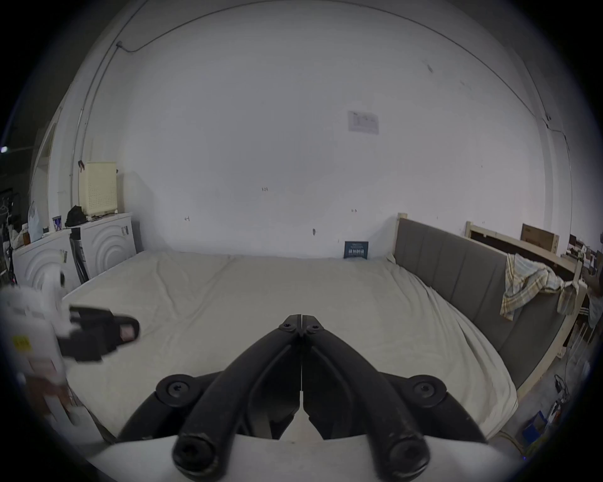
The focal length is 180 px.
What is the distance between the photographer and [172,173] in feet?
3.650

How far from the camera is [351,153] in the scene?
3.569 ft

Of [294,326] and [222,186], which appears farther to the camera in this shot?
[222,186]

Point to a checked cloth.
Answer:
(525, 284)

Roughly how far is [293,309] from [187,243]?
1107 millimetres

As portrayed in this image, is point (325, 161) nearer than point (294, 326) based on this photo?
No

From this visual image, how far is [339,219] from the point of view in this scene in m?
1.201

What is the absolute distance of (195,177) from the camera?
3.694ft

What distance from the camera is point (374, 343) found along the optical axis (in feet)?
1.517

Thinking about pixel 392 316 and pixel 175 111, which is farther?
pixel 175 111

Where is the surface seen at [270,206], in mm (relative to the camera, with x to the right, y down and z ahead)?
(-209, -240, 1182)

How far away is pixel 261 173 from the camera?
112.7cm

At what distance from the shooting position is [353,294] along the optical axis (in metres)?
0.739

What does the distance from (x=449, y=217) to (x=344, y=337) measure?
1418 millimetres

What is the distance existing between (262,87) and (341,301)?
57.39 inches

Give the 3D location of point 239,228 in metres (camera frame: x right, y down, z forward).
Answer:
(-0.439, -0.093, 1.219)

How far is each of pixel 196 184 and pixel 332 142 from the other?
101.9cm

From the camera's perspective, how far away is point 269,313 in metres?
0.609
